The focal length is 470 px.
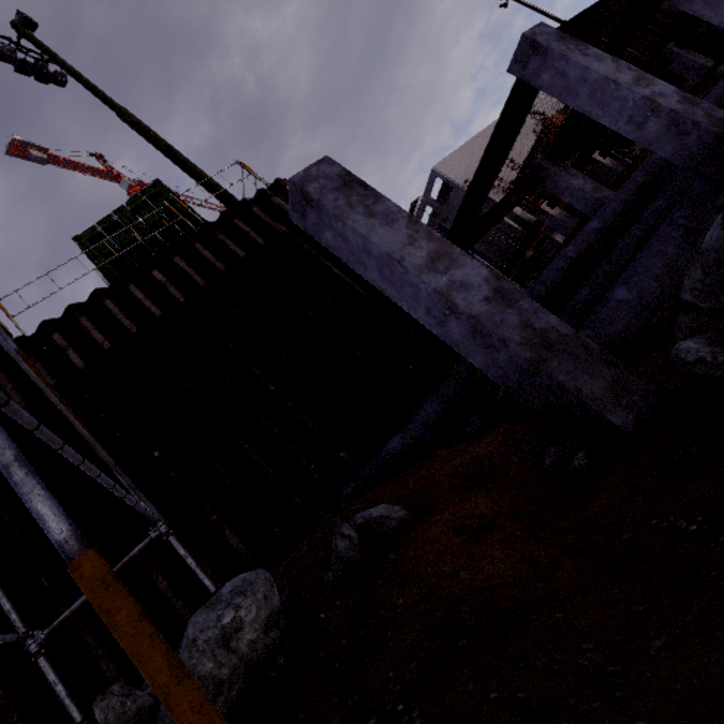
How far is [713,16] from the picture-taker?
9.43 metres

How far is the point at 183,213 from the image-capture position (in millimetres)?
10492

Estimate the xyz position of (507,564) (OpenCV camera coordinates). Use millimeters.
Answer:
(1016, 1411, 3486)

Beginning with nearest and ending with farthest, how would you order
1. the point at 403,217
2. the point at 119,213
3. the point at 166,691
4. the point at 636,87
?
the point at 166,691
the point at 403,217
the point at 636,87
the point at 119,213

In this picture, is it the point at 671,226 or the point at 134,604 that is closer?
the point at 134,604

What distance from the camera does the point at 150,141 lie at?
11.7 meters

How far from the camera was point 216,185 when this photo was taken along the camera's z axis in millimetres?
11112

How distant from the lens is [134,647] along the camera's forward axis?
4.42 feet

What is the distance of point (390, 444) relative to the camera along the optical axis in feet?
22.9

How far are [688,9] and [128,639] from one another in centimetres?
1355

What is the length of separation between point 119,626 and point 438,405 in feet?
20.4

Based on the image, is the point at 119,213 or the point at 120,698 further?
the point at 119,213

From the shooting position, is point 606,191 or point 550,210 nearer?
point 606,191

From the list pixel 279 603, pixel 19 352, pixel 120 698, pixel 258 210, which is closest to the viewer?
pixel 279 603

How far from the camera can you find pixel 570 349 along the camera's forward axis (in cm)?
446

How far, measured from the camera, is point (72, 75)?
12.5 meters

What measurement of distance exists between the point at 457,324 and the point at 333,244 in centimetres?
168

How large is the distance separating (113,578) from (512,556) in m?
2.91

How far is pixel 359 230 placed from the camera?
4.78 meters

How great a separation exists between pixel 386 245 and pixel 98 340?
18.4 ft

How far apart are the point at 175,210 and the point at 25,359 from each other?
5185 millimetres

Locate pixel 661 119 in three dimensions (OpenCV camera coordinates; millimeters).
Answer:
(4261, -3483, 6811)

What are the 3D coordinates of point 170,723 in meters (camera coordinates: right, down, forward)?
(-1.34, 2.51, 3.36)
